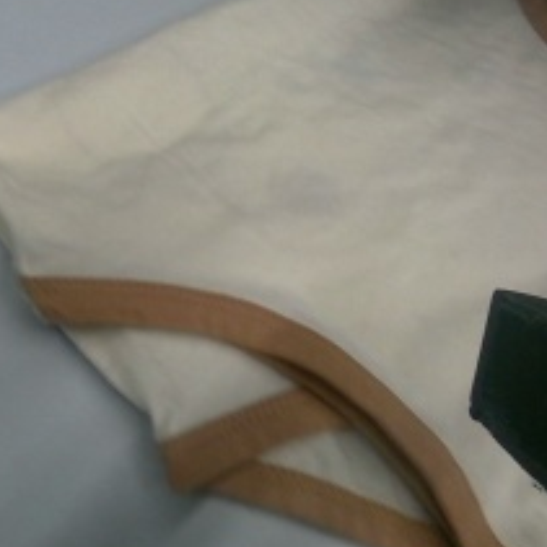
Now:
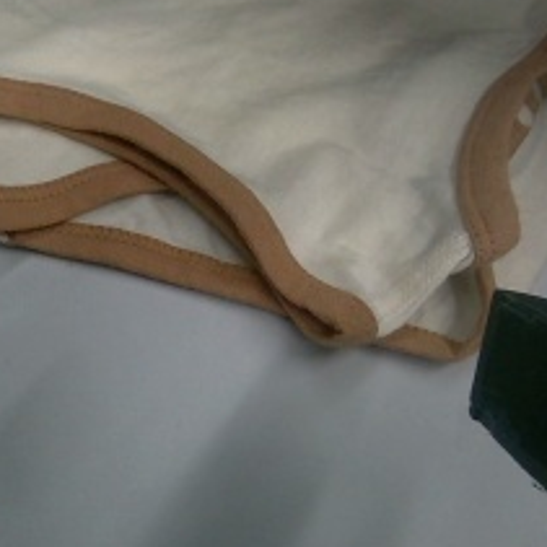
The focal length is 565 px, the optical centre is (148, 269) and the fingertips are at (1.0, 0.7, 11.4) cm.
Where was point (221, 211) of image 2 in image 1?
[410, 464]
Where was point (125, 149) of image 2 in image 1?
[309, 379]
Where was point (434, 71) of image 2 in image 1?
out of view
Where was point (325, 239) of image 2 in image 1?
[516, 498]
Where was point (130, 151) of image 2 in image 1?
[314, 382]
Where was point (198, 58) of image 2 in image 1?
[376, 259]
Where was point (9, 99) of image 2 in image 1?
[193, 314]
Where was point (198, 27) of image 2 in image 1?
[374, 218]
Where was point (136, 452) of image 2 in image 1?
out of view
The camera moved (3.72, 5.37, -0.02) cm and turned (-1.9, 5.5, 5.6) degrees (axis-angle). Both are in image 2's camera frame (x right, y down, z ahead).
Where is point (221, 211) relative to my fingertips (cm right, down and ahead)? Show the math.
Same point in image 1: (410, 464)
Lens distortion: small
With the camera's turn undone = (410, 464) rotated by (1.9, -5.5, -5.6) degrees = (360, 414)
Parallax in y = 414 − 211 = 203 px
Pixels from centre = 414 − 269 = 145 px
Depth = (focal length × move down − pixels from centre × move ahead) ÷ parallax = (565 × 5.37 − 145 × (-0.02)) ÷ 203 = (3034.05 − (-2.9)) ÷ 203 = 3036.95 ÷ 203 = 15.0 cm
Right of the camera = (x − centre x) × depth ÷ focal length = (221 − 148) × 15.0 ÷ 565 = 1.9 cm
Down from the camera = (y − centre y) × depth ÷ focal length = (211 − 269) × 15.0 ÷ 565 = -1.5 cm
From the fingertips = (right, down, depth) − fingertips = (1.9, -1.5, 15.0) − (1.0, 0.7, 11.4) = (0.9, -2.2, 3.6) cm
Would closing now pinch that exact spot? no
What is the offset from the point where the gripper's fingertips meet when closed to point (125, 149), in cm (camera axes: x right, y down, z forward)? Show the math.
Same point in image 1: (309, 379)
Lens distortion: small
With the camera's turn undone = (309, 379) rotated by (1.9, -5.5, -5.6) degrees = (260, 344)
Parallax in y = 344 − 149 = 195 px
Pixels from centre = 344 − 269 = 75 px
Depth = (focal length × move down − pixels from centre × move ahead) ÷ parallax = (565 × 5.37 − 75 × (-0.02)) ÷ 195 = (3034.05 − (-1.5)) ÷ 195 = 3035.55 ÷ 195 = 15.6 cm
Right of the camera = (x − centre x) × depth ÷ focal length = (125 − 148) × 15.6 ÷ 565 = -0.6 cm
Down from the camera = (y − centre y) × depth ÷ focal length = (149 − 269) × 15.6 ÷ 565 = -3.3 cm
From the fingertips = (right, down, depth) − fingertips = (-0.6, -3.3, 15.6) − (1.0, 0.7, 11.4) = (-1.6, -4.0, 4.2) cm
Would closing now pinch that exact spot? no
